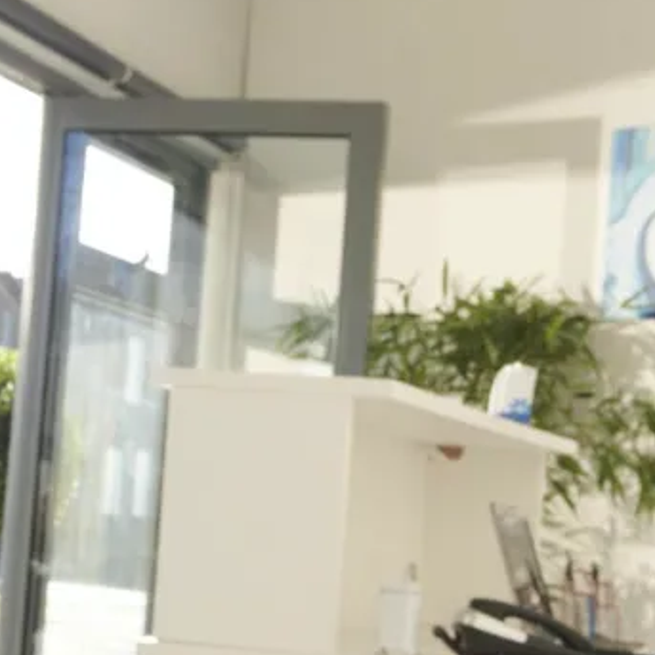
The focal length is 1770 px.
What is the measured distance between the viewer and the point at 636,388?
5335 mm

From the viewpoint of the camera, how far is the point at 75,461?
5.10 meters

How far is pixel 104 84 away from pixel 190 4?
1.88 feet

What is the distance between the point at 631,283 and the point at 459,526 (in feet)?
7.76

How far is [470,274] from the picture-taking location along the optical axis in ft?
18.3

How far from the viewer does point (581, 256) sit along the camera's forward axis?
18.0ft

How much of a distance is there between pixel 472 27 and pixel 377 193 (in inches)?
43.0

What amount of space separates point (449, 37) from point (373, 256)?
1181mm

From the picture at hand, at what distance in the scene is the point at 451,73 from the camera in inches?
226

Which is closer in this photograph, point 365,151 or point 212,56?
point 365,151

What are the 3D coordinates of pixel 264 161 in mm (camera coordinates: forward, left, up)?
(5148, 180, 478)

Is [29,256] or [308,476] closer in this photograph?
[308,476]

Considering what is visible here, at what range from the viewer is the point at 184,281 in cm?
528

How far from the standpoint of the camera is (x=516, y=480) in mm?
3196

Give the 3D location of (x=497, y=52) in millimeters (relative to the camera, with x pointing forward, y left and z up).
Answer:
(5701, -546, 881)

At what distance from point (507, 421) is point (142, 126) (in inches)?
90.4

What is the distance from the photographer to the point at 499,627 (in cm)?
245

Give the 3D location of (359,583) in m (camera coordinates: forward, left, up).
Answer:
(2.72, -0.05, -0.39)

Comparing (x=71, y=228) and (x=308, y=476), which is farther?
(x=71, y=228)

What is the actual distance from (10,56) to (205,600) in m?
2.81

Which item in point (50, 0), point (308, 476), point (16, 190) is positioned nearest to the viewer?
point (308, 476)

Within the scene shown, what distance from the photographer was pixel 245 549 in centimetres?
239

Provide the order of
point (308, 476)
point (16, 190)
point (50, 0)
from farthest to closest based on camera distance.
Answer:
point (16, 190), point (50, 0), point (308, 476)
